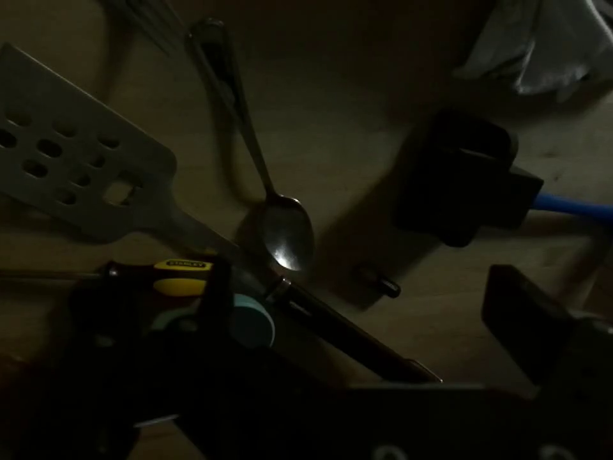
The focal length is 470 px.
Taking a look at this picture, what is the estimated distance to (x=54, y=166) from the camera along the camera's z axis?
0.965ft

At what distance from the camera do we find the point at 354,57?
0.335 meters

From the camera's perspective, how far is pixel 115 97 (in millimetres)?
296

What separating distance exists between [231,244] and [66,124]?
5.93 inches

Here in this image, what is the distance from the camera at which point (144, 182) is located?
0.326 metres

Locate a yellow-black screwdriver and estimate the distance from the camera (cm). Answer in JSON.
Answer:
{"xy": [182, 275], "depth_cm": 34.7}

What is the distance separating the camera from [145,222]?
34.2 centimetres

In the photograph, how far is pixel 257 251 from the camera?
38.7 centimetres

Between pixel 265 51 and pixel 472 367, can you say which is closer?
pixel 265 51

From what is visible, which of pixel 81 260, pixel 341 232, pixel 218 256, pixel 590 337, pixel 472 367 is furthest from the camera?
pixel 472 367

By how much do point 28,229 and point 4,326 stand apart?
0.090 metres

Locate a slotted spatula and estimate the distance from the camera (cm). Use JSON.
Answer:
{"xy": [68, 147], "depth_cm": 29.2}

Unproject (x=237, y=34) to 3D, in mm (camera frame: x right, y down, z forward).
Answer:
(-45, -127, 302)

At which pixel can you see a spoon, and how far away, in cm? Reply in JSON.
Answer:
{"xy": [288, 230], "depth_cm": 37.3}

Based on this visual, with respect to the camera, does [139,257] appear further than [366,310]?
No

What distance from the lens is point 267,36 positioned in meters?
0.309

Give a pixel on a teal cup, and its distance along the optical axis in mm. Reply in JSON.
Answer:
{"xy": [253, 322], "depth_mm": 387}

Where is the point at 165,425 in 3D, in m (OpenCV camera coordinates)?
(-0.139, 0.193, 0.451)

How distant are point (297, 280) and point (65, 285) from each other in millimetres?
191

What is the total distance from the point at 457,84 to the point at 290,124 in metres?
0.136

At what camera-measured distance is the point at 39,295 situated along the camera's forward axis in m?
0.344
